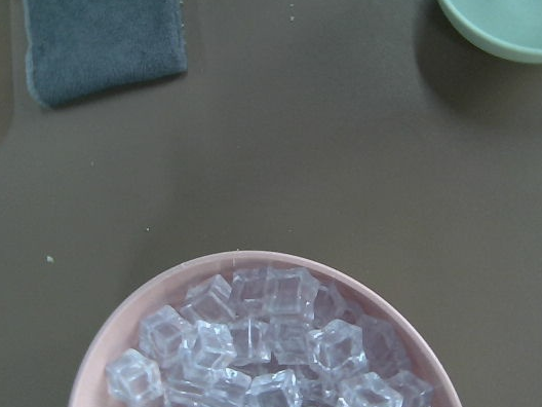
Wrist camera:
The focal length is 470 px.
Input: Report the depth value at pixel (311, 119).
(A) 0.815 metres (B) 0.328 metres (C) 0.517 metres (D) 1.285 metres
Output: (B)
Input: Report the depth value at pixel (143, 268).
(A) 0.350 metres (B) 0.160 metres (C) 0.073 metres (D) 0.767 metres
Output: (A)
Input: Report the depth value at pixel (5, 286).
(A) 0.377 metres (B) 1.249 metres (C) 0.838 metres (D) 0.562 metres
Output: (A)
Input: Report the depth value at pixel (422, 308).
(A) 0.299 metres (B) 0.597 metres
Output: (A)
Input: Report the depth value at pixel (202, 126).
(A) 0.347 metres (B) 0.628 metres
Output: (A)
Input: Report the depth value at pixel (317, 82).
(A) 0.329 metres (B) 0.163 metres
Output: (A)
